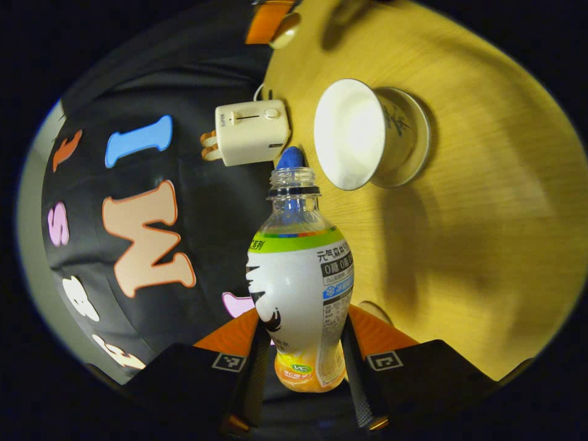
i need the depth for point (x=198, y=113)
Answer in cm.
58.9 cm
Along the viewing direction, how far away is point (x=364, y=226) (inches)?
10.2 in
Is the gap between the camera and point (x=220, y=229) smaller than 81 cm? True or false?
True
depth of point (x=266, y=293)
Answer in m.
0.089 m
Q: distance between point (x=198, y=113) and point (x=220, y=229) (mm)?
524 mm
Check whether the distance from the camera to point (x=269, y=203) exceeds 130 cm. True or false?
False
